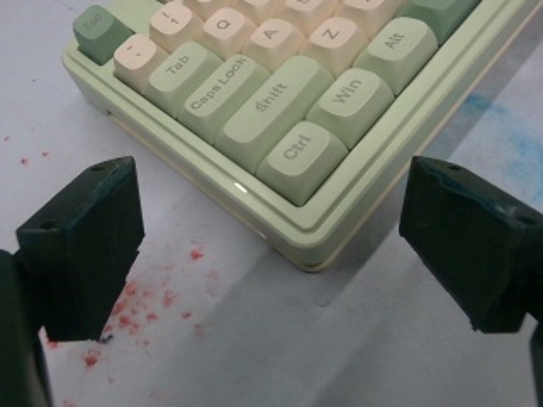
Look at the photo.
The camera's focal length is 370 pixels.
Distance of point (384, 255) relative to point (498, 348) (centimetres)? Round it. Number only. 4
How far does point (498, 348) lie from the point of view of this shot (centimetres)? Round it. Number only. 10
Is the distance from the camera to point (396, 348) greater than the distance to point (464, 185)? yes
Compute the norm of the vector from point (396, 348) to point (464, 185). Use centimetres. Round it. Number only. 5
